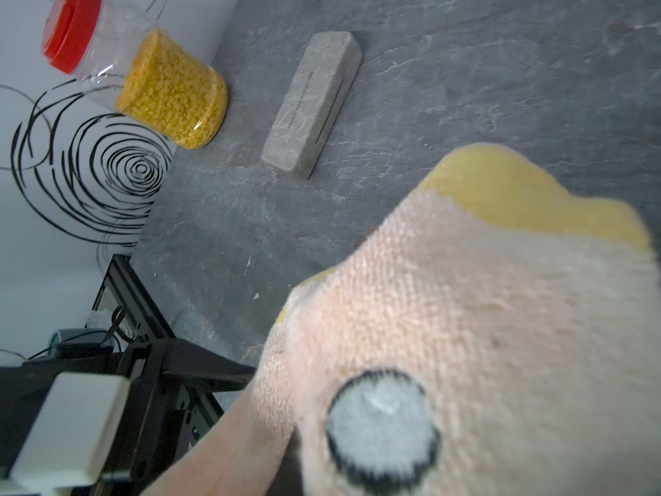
1. Which is the far one, the point at (568, 260) or the point at (24, 423)?
The point at (24, 423) is more distant.
2. i need the depth for the point at (280, 186)
Roughly is fine.
0.37m or so.
3. Depth to the point at (507, 232), please. Roughly is fine.
I'd say 0.06m.
4. What's the depth to the point at (159, 220)? Roughly is fine.
0.54m or so.
5. What's the depth of the cloth near (488, 321) in this frame? Roughly is fine.
The cloth near (488, 321) sits about 0.06m away.
